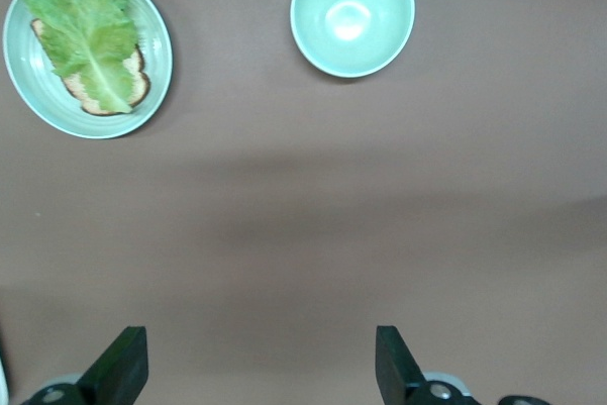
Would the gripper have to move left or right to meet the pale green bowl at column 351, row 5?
Right.
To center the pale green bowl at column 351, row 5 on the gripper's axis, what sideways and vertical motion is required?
0.087 m right and 0.250 m up.
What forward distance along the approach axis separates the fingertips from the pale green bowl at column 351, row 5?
0.320 m.
